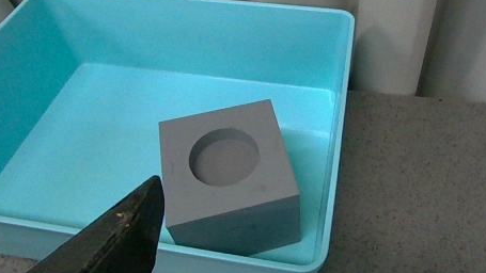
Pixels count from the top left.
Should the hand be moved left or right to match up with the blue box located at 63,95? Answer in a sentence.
In this image, the blue box located at 63,95 sits on the gripper's left.
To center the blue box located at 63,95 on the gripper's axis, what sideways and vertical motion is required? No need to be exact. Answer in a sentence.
The sideways and vertical offset from the gripper's axis to the blue box located at 63,95 is 26 centimeters to the left and 16 centimeters down.
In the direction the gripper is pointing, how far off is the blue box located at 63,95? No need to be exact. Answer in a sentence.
Projected onto the approach axis, the distance from the fingertips to the blue box located at 63,95 comes to 32 centimeters.
